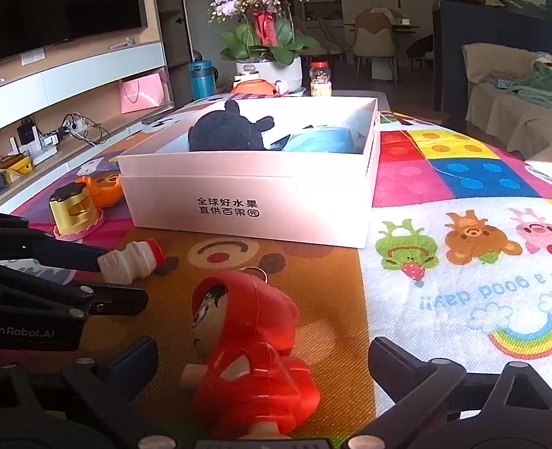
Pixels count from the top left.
* **spatial distance the jar located at (320,76) to the white box located at (248,200):** 1.17 m
* **farther item, the teal bottle located at (202,78) vs the flower pot located at (267,67):** The flower pot
* **camera-nearest of the jar located at (320,76) and the white box located at (248,200):** The white box
* **spatial distance the teal bottle located at (202,78) to the flower pot located at (267,67):** 0.39 m
* **the spot at (155,161) camera distance:** 0.26 m
